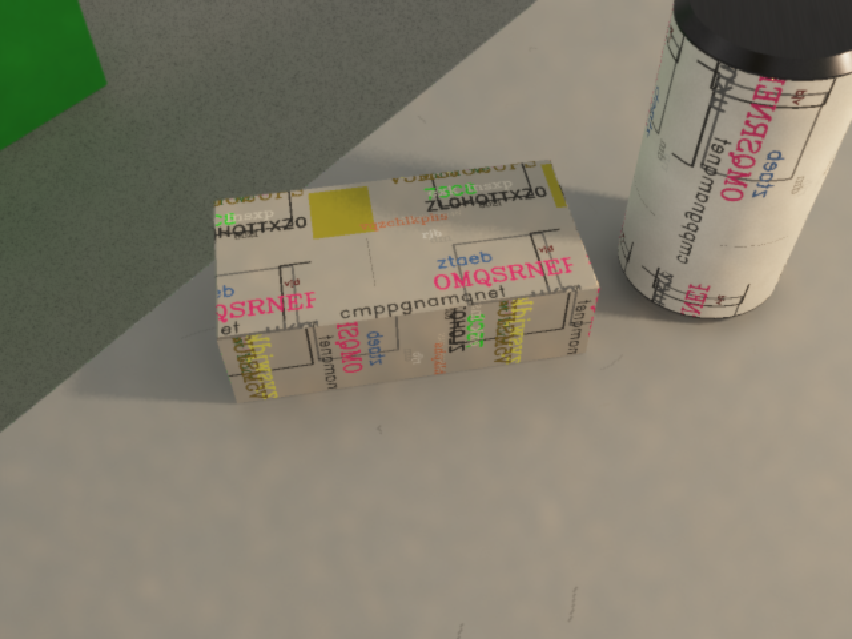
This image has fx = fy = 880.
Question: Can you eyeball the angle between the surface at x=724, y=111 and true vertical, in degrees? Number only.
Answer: 0

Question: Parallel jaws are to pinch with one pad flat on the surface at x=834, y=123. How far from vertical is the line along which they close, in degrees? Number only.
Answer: 90

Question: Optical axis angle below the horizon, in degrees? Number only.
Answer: 51

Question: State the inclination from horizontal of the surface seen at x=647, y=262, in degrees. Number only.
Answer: 90

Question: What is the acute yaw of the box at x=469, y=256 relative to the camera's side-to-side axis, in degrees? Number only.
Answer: 10

